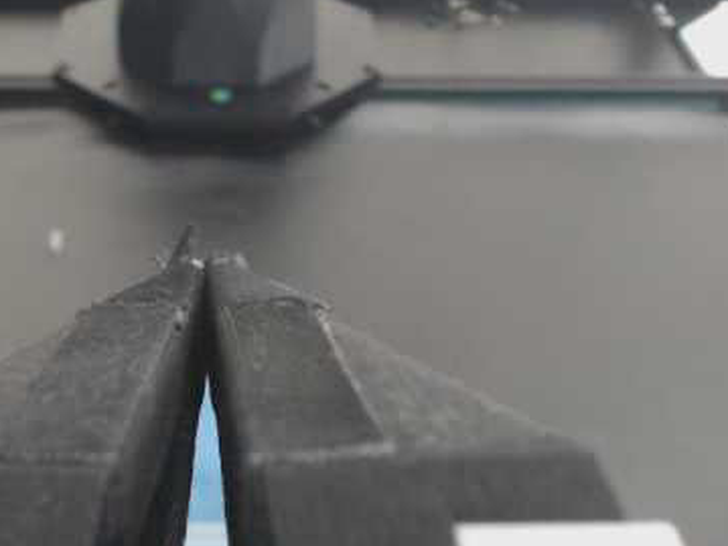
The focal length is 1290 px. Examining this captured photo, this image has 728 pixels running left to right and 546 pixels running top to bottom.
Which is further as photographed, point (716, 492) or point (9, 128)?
point (9, 128)

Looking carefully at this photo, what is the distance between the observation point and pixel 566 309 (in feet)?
2.107

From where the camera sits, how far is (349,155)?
76.6cm

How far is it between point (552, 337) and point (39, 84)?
385 millimetres

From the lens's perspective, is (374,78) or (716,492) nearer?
(716,492)

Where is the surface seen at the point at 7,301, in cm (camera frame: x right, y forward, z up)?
(-17.3, 61.6, -1.4)

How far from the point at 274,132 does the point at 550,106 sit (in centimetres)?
18.6

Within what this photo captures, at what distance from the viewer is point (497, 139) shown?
0.798m

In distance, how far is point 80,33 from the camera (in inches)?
33.72

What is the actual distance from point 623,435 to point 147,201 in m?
0.291

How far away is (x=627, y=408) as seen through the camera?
0.580 metres

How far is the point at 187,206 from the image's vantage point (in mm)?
705

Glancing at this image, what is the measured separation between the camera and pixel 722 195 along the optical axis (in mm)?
753

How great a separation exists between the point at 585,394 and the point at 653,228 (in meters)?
0.163

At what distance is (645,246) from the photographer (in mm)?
698

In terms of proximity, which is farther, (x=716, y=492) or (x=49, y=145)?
(x=49, y=145)

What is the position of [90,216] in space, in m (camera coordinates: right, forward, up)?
(-0.148, 0.690, 0.031)

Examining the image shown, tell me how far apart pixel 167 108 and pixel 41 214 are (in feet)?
0.390

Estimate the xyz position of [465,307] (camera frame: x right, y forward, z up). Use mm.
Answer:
(49, 638, -17)

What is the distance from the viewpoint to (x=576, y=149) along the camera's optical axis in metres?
0.791

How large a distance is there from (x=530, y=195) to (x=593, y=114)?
0.412 ft
